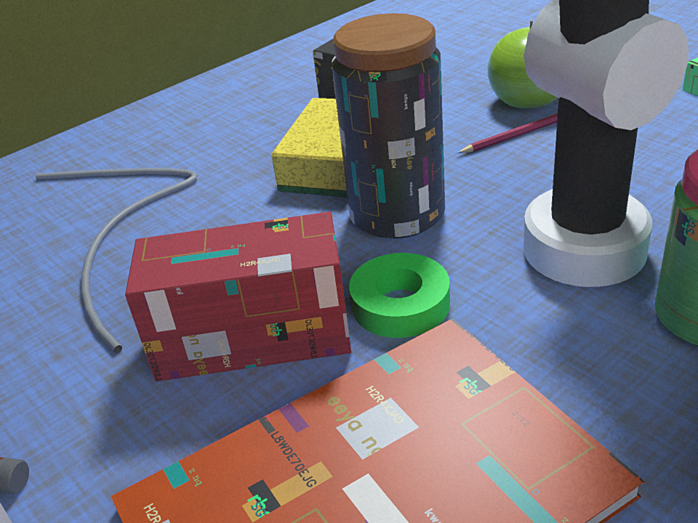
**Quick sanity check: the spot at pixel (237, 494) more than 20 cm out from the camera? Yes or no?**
yes

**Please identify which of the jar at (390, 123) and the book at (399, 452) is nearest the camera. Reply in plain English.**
Pretty sure it's the book.

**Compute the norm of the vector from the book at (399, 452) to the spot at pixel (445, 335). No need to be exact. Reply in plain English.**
They're about 10 cm apart.

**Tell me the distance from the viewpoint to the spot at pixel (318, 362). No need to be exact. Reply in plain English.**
Maybe 52 cm.

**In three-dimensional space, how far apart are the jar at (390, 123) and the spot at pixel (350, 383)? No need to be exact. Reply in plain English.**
18 cm or so.

